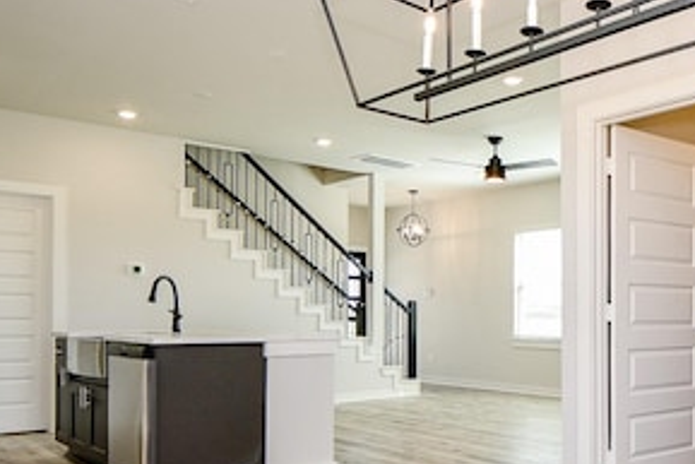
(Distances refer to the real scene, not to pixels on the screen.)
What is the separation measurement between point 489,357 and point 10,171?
596 centimetres

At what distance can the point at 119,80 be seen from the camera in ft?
20.1

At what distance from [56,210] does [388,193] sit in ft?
15.8

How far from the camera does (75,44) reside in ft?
17.7

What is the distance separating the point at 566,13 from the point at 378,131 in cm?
334

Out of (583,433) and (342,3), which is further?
(342,3)

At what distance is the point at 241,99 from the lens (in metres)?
6.54

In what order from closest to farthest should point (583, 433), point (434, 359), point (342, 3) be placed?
1. point (583, 433)
2. point (342, 3)
3. point (434, 359)

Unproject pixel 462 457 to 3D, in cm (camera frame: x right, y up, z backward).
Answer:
(83, -163, -525)

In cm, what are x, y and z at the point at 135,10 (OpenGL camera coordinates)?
(-114, 122, -477)

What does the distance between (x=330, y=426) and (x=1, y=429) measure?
11.5 ft

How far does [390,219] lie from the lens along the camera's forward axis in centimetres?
1206

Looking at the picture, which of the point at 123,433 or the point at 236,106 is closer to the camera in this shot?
the point at 123,433

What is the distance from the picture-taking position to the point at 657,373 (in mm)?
3871

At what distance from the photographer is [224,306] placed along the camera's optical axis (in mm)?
8093

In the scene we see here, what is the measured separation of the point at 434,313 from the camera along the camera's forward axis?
1118 cm

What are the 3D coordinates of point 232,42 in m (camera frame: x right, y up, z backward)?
(-0.68, 1.18, -5.19)

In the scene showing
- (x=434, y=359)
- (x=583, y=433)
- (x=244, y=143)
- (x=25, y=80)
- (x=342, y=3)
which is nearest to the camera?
(x=583, y=433)

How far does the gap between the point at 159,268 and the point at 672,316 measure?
516 centimetres

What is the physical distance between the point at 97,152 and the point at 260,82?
7.20 feet

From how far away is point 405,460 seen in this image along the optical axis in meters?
5.22

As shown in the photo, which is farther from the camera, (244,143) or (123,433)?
(244,143)

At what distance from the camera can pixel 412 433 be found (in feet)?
21.0
